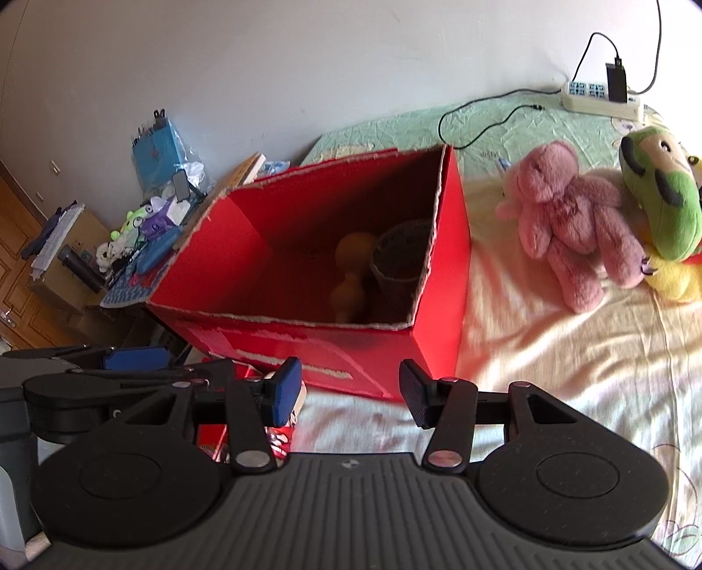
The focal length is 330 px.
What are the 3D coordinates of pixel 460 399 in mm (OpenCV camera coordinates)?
(30, 32, 82)

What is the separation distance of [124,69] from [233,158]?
0.498 metres

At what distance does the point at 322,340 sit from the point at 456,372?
0.133m

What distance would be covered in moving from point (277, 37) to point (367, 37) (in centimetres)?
20.5

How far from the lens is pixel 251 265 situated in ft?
1.464

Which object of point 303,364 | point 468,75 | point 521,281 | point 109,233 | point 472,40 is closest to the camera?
point 303,364

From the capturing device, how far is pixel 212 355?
346mm

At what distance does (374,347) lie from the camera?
0.188 m

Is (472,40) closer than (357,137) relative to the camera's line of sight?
Yes

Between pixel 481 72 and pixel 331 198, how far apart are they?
0.478 meters

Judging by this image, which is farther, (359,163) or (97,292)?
(97,292)

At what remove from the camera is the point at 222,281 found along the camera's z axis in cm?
39.9

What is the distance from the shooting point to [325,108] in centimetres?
69.6

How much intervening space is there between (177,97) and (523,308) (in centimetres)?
97.2

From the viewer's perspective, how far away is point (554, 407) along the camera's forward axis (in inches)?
2.77

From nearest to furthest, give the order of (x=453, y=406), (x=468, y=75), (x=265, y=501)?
1. (x=265, y=501)
2. (x=453, y=406)
3. (x=468, y=75)

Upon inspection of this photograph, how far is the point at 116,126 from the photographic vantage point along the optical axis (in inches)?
32.82

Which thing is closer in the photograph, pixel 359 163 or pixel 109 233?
pixel 359 163

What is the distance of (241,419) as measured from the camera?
71 millimetres

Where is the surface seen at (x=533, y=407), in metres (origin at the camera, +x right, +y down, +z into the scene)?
(0.051, 0.035, 0.077)

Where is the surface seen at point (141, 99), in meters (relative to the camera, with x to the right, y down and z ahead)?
(-0.655, -0.575, 0.736)

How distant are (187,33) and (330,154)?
524mm

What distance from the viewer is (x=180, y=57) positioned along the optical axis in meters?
0.619
